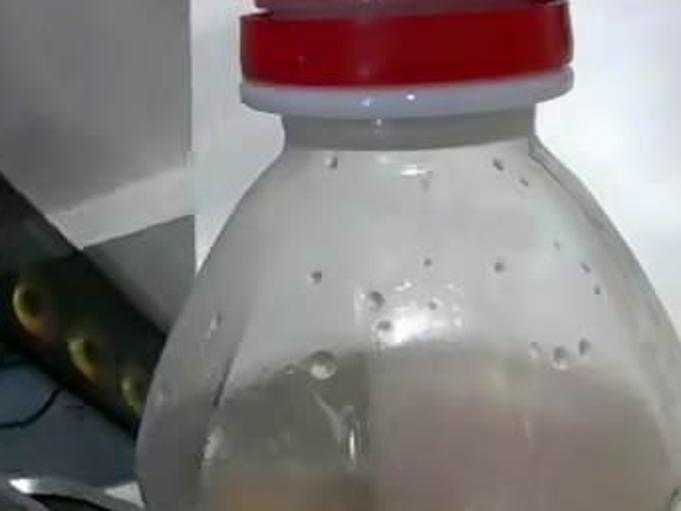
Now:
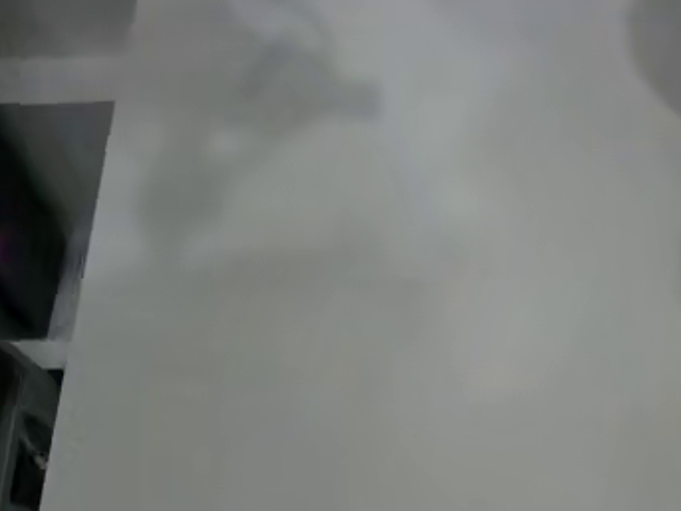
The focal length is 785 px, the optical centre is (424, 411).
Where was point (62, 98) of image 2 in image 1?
[154, 220]
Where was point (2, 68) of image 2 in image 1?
[93, 208]
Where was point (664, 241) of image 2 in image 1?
out of view
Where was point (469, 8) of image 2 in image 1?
out of view
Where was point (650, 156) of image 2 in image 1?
out of view
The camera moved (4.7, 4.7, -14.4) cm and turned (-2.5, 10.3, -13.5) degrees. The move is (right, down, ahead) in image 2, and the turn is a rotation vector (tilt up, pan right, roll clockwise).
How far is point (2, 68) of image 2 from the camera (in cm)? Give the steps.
Same point in image 1: (93, 208)
Lens distortion: too large to triangulate
Depth by eye ≈ 119.9 cm
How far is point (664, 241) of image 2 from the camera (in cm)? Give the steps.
Same point in image 1: out of view, so can't triangulate
Depth by eye ≈ 50.3 cm
